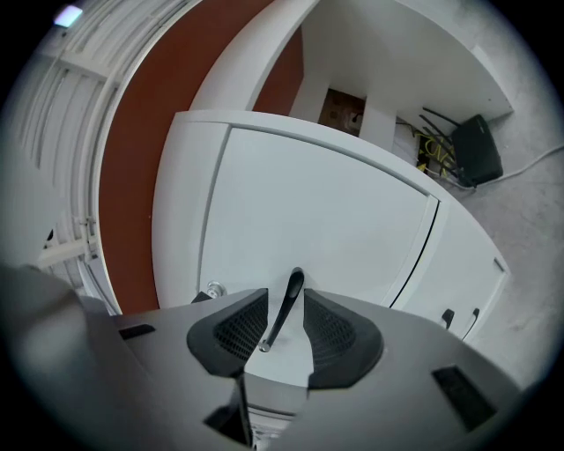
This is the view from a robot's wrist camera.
So how far away from us is the spot at (189,132) in this picture in cm? Roughly is fine.

10

Find the distance between the spot at (258,145) and the camera. Measure in cm. Roughly is fine.

10

Say how much deeper the spot at (191,242) sits than the spot at (340,202). Measure in cm. Roughly is fine.

2

